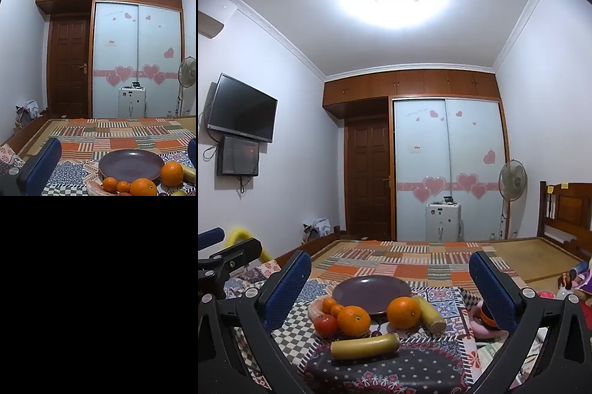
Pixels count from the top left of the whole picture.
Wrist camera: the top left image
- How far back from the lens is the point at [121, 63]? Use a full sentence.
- From the lens, the point at [121, 63] is about 2.26 m away.
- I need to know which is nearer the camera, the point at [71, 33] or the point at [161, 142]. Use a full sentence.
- Depth-wise, of the point at [71, 33] and the point at [161, 142], the nearer is the point at [161, 142].
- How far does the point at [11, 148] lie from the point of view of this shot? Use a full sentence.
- Looking through the camera, the point at [11, 148] is about 0.75 m away.
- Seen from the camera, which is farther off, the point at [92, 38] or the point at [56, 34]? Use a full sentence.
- When the point at [92, 38] and the point at [56, 34] are compared by camera distance, the farther is the point at [56, 34].
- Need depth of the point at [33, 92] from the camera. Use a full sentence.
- Judging by eye, the point at [33, 92] is 2.49 m from the camera.
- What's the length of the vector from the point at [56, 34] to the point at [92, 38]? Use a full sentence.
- distance from the point at [56, 34] to the point at [92, 38] is roughly 1.03 m
